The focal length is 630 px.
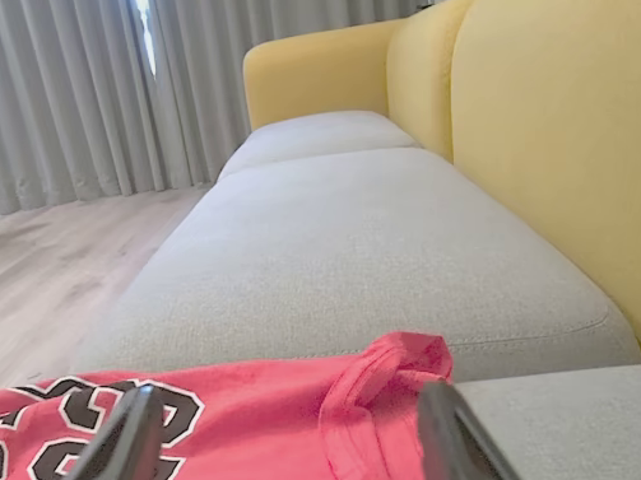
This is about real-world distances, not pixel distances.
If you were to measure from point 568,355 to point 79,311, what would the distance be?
1.54 meters

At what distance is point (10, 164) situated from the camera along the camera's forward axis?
363.1 centimetres

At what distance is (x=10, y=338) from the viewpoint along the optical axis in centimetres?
164.8

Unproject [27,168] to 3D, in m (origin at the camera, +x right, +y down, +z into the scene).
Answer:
(-1.683, -0.407, 3.636)

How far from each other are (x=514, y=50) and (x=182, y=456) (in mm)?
878

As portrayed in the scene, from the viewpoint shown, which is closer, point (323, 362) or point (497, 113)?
point (323, 362)

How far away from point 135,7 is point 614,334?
338.7 centimetres

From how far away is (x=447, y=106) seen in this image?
5.205ft

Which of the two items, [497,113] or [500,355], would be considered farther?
[497,113]

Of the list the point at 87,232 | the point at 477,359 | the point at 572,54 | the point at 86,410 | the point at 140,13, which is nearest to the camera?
the point at 86,410

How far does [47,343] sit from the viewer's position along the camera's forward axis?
157.4cm

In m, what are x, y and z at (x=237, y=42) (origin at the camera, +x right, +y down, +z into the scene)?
(-0.440, -1.014, 3.501)

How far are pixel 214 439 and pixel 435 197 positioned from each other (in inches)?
27.07

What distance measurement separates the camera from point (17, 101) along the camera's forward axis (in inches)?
140.15

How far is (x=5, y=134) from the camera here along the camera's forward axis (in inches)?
141.43

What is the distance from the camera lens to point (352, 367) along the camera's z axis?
1.224ft

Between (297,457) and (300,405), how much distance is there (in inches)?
1.89

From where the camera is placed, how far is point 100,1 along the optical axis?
3451mm

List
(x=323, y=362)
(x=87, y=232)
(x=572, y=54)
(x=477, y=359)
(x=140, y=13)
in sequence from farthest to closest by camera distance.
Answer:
(x=140, y=13) → (x=87, y=232) → (x=572, y=54) → (x=477, y=359) → (x=323, y=362)

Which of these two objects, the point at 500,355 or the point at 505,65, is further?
the point at 505,65

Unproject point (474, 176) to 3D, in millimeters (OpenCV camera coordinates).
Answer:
(301, -119, 1301)

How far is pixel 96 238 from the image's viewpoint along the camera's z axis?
8.748 ft

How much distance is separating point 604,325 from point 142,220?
2.57 metres
